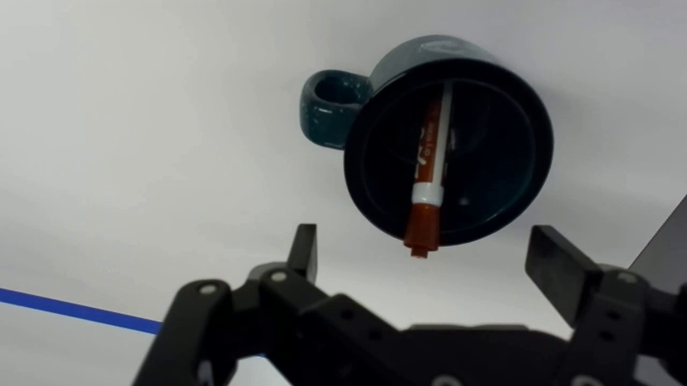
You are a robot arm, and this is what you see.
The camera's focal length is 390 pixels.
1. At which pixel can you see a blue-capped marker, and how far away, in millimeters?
no blue-capped marker in view
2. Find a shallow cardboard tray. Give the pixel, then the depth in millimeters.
not found
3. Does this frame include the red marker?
yes
